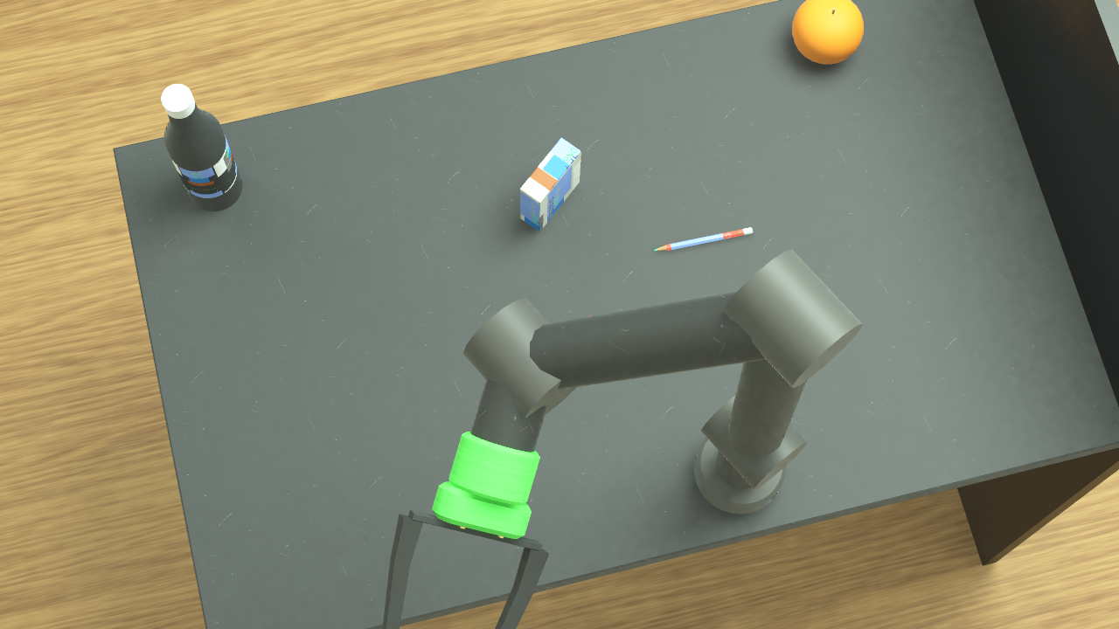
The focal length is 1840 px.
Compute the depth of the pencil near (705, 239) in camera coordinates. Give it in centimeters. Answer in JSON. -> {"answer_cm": 201}
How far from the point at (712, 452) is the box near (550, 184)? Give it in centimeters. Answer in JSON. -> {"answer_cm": 33}
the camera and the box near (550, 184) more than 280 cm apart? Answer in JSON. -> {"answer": false}
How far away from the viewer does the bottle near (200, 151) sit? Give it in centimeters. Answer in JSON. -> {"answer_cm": 188}
